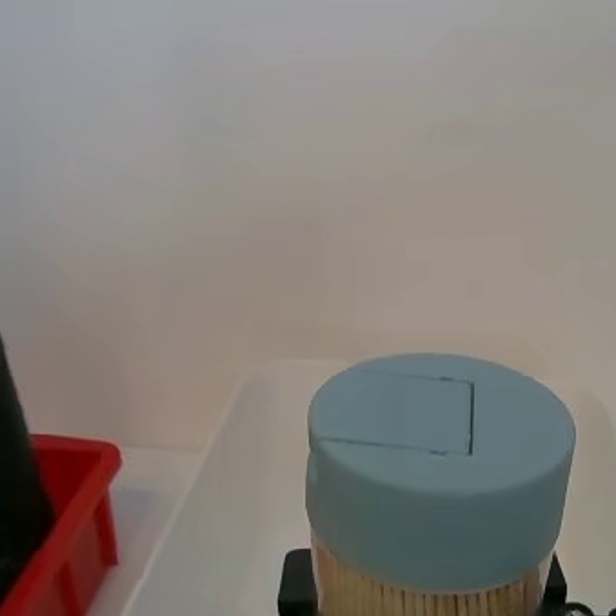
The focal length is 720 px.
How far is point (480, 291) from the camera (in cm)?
44.4
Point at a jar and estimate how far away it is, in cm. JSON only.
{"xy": [438, 455], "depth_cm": 10.9}
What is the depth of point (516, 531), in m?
0.11
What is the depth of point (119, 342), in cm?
47.9
